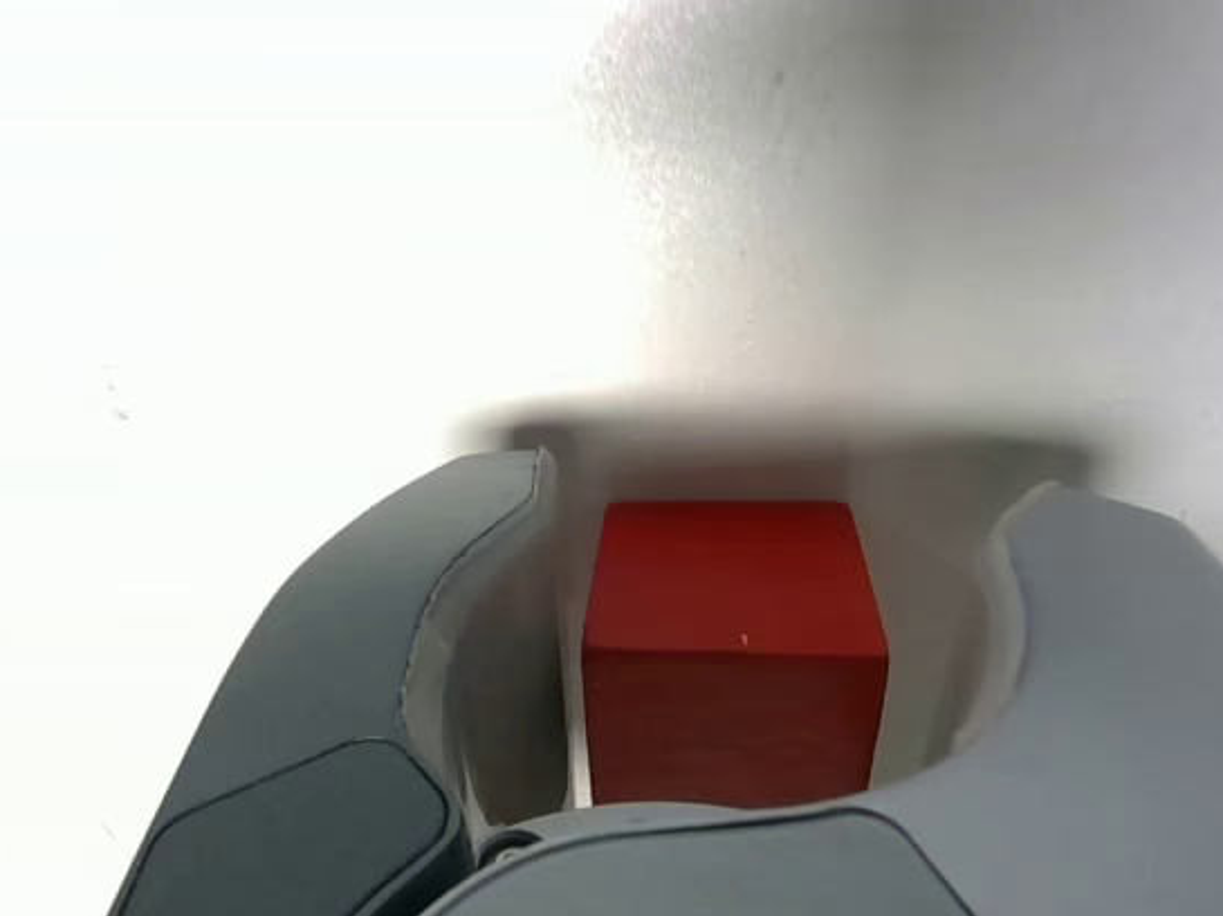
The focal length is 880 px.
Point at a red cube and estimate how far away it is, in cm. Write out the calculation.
Location: (737, 652)
Opposite edges: (582, 655), (887, 655)
Size in pixels = 887 - 582 = 305 px
Actual size ≈ 3.9 cm
Depth = focal length * actual size / size in pixels = 880 * 3.9 / 305 = 11.3 cm
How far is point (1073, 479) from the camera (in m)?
0.136
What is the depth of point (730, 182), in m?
0.120
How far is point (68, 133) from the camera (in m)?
0.130
